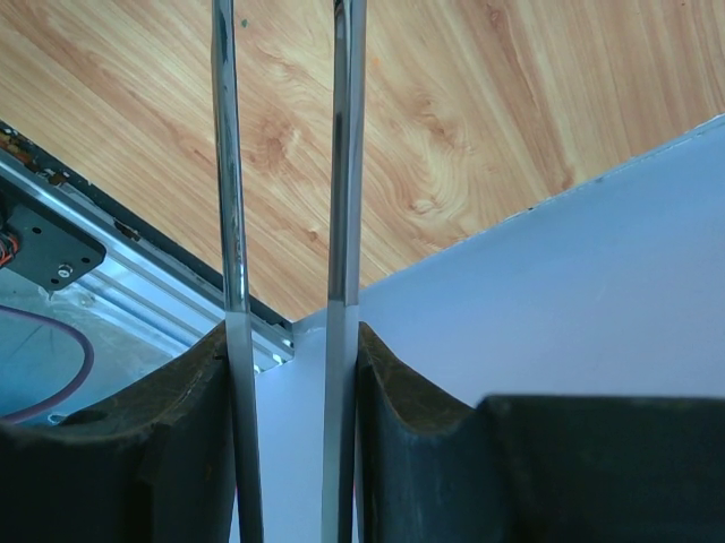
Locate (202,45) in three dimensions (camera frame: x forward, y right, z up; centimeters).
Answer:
(25.1, -8.6, 12.1)

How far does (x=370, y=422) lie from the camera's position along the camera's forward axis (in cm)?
9.1

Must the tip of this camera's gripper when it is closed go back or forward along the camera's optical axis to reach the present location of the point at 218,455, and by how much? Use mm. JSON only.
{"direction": "back", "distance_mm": 43}

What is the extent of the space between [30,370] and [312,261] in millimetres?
324

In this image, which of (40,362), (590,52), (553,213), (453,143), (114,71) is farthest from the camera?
(40,362)

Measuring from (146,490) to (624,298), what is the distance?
0.366 m

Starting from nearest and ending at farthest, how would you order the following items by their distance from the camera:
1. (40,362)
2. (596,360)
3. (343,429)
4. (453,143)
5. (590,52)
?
(343,429)
(590,52)
(453,143)
(596,360)
(40,362)

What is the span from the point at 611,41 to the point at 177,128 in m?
0.253

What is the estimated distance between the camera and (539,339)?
1.229 ft

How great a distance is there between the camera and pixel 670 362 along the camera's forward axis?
0.323 metres

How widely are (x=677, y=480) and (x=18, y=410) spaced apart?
2.122 feet

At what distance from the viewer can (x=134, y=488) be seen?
58 millimetres

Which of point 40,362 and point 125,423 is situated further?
point 40,362

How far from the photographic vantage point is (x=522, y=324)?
1.273 feet

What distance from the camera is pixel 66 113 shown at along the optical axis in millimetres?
269

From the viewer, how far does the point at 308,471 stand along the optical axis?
41.9 cm

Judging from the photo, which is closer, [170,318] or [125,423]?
[125,423]

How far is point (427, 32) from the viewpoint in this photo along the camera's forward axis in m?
0.262

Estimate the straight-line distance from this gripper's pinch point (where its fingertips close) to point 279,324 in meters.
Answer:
0.349

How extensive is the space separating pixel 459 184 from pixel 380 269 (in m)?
0.100

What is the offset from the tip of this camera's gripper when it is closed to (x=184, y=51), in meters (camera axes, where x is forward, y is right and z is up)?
(0.103, -0.076, 0.136)

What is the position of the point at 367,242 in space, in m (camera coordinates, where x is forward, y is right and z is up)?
(0.380, 0.003, 0.023)

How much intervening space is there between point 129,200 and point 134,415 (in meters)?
0.288

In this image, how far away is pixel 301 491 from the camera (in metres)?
0.411

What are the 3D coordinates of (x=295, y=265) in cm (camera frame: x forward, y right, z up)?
(39.0, -5.5, 0.5)

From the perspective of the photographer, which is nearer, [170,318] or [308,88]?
[308,88]

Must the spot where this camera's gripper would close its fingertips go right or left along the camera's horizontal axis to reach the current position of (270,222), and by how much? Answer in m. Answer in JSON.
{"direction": "left", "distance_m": 0.048}
